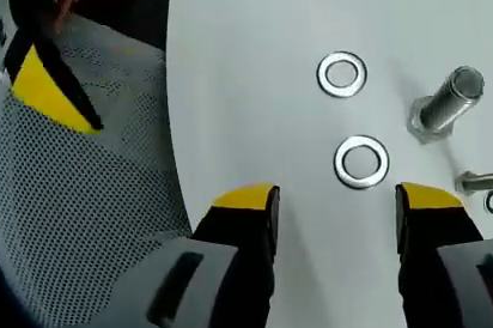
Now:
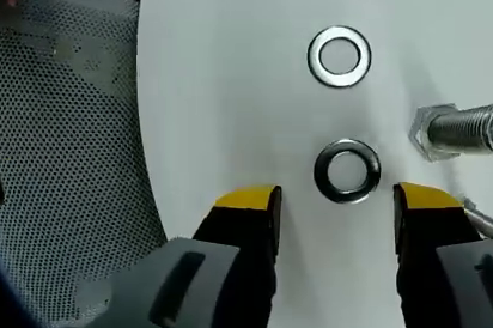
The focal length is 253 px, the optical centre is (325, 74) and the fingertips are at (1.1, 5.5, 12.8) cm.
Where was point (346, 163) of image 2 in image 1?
[359, 156]
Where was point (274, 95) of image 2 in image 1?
[293, 109]
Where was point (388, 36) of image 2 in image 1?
[379, 52]
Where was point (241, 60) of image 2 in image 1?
[262, 86]
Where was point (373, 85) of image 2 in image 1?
[372, 92]
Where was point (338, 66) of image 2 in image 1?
[341, 81]
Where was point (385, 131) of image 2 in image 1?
[387, 125]
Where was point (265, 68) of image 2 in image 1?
[283, 90]
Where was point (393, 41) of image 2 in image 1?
[384, 56]
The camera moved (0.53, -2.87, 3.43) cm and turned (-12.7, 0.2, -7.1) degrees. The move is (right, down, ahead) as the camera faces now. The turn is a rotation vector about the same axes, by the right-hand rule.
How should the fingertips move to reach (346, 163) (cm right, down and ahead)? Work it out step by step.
In image 1: (359, 156)
Lens distortion: small
Without the rotation = (359, 156) rotated by (12.7, -0.2, 7.1) degrees = (350, 101)
Disparity in y = 101 - 163 = -62 px
Pixels from centre = 101 - 74 = 27 px
Depth = (focal length × move down - pixels from centre × move ahead) / disparity = (253 × (-2.87) - 27 × 3.43) / (-62) = (-726.11 - 92.61) / (-62) = -818.72 / (-62) = 13.2 cm
Right of the camera ≈ 1.1 cm
Down from the camera ≈ 4.9 cm
Offset = (right, down, depth) - fingertips = (1.1, 4.9, 13.2) - (1.1, 5.5, 12.8) = (0.0, -0.6, 0.4) cm
Between the fingers? yes
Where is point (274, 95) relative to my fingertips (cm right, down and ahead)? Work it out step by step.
In image 1: (293, 109)
Lens distortion: small
Without the rotation = (293, 109) rotated by (12.7, -0.2, 7.1) degrees = (292, 49)
Disparity in y = 49 - 95 = -46 px
Pixels from centre = 49 - 74 = -25 px
Depth = (focal length × move down - pixels from centre × move ahead) / disparity = (253 × (-2.87) - (-25) × 3.43) / (-46) = (-726.11 - (-85.75)) / (-46) = -640.36 / (-46) = 13.9 cm
Right of the camera = (x - centre x) × depth / focal length = (274 - 325) × 13.9 / 253 = -2.8 cm
Down from the camera = (y - centre y) × depth / focal length = (95 - 74) × 13.9 / 253 = 1.2 cm
Offset = (right, down, depth) - fingertips = (-2.8, 1.2, 13.9) - (1.1, 5.5, 12.8) = (-3.9, -4.3, 1.1) cm
Between the fingers? no
